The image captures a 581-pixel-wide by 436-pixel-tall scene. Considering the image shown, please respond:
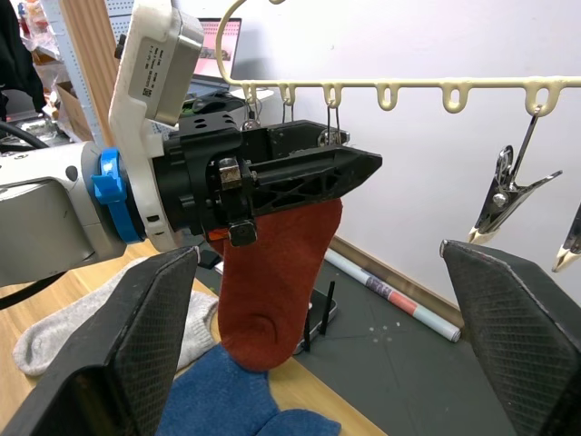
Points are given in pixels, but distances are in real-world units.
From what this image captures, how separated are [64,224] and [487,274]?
17.0 centimetres

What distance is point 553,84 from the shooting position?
0.461 feet

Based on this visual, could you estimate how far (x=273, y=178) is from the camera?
16.6 centimetres

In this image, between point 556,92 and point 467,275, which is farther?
point 556,92

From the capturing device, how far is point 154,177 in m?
0.159

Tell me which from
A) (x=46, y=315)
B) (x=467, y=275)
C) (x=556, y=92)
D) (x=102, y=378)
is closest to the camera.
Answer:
(x=102, y=378)

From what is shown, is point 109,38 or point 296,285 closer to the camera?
point 296,285

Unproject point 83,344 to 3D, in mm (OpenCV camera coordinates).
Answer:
(-36, 22, 60)

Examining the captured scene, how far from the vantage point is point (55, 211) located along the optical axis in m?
0.158

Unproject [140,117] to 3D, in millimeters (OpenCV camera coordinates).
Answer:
(-62, -40, 145)

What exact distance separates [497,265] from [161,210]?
0.438 feet

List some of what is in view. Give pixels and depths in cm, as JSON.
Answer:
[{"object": "rust red sock", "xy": [271, 273], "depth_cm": 28.1}]

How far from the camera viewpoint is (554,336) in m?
0.062

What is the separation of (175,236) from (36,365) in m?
0.281

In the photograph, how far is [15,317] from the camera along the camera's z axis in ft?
1.295

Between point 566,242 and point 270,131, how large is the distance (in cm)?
15.2

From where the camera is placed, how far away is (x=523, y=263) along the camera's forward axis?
77 millimetres

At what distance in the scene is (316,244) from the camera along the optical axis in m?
0.271
